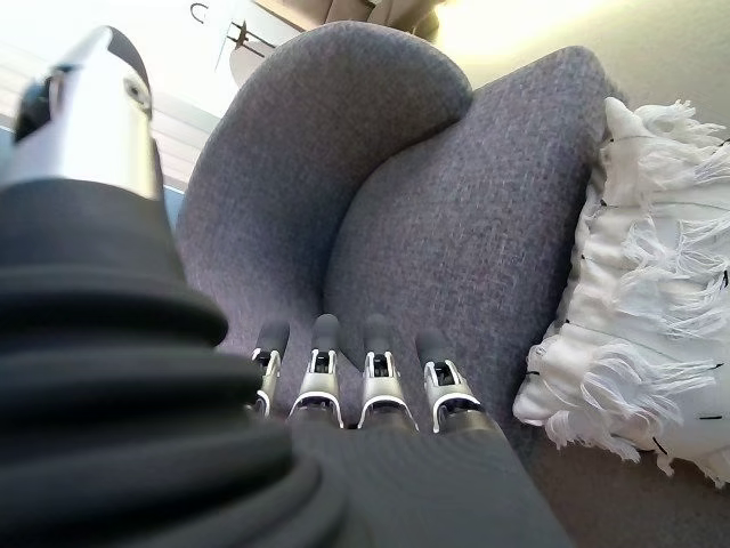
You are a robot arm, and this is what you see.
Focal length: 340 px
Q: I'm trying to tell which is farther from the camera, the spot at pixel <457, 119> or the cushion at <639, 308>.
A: The spot at pixel <457, 119> is more distant.
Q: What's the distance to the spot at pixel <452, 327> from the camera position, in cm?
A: About 45.9 cm.
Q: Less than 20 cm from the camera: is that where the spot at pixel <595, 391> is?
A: no
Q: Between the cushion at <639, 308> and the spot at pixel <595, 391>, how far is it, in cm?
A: About 9.4 cm, straight-line.
